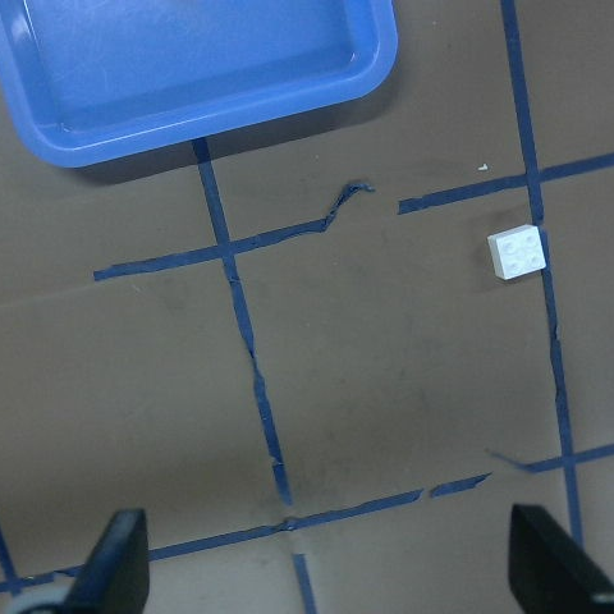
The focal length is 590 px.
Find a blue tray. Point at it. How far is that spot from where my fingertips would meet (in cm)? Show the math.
Where the fingertips would meet: pixel (326, 522), depth ≈ 16.0 cm
Blue tray: pixel (106, 79), depth ≈ 41.7 cm
Ahead = object depth − fingertip depth = 41.7 − 16.0 = 25.7 cm
Right of the fingertips ≈ -13.5 cm
Down from the fingertips ≈ -21.9 cm
Straight-line distance = √(ahead² + right² + down²) = √(25.7² + (-13.5)² + (-21.9)²) = 36.4 cm
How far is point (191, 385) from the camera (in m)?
0.466
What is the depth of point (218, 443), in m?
0.478
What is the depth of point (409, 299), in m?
0.461
